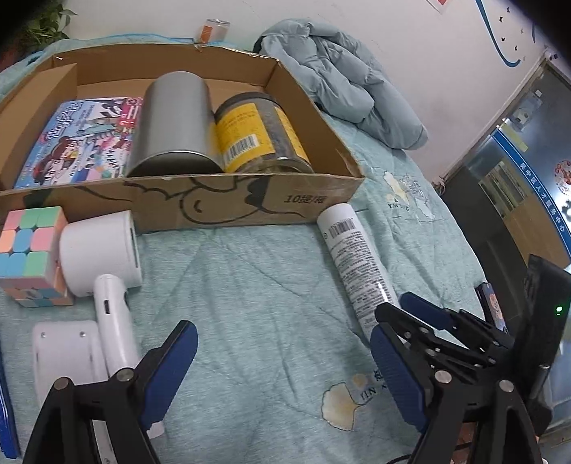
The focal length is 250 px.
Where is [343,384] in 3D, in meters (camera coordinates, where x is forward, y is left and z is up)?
(0.178, -0.050, -0.127)

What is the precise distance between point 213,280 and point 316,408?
132mm

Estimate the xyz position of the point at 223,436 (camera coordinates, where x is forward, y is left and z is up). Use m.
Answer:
(0.123, 0.042, -0.136)

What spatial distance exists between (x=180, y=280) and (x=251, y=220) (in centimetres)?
8.7

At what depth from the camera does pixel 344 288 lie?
0.241 meters

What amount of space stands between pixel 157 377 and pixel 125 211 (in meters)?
0.120

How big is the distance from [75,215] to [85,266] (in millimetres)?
49

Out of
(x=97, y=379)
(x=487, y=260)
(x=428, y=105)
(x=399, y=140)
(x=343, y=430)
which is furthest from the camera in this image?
(x=487, y=260)

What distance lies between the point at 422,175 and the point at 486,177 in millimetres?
1874

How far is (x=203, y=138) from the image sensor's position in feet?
0.569

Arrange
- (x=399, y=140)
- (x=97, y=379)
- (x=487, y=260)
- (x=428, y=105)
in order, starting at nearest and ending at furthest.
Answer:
(x=97, y=379) < (x=399, y=140) < (x=428, y=105) < (x=487, y=260)

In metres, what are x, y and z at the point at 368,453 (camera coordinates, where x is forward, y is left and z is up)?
(0.142, -0.073, -0.188)

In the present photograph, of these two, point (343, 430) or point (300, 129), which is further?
point (300, 129)

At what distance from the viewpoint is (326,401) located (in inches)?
6.46

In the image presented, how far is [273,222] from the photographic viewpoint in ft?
0.815

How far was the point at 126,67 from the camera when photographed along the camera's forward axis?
0.967ft

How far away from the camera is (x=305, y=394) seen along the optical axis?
0.163 meters

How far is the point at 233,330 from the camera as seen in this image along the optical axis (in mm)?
175

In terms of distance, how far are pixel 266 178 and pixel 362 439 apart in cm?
23.4

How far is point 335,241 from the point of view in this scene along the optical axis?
249 mm

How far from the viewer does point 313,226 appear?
0.275m

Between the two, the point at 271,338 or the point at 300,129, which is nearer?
the point at 271,338
